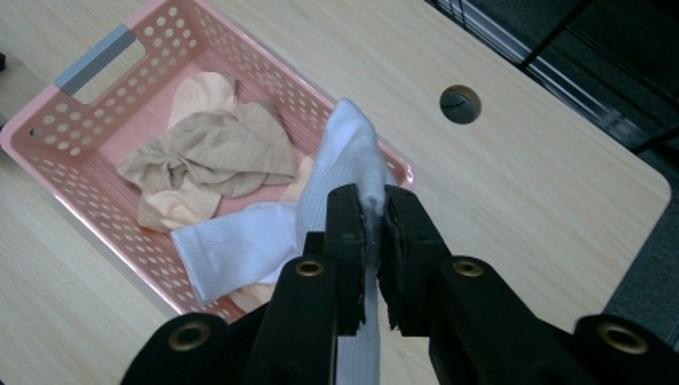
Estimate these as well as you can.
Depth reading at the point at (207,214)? 35.4 cm
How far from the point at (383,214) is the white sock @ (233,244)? 25.9 cm
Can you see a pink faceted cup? no
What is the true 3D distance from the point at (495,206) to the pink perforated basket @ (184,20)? 38.0 cm
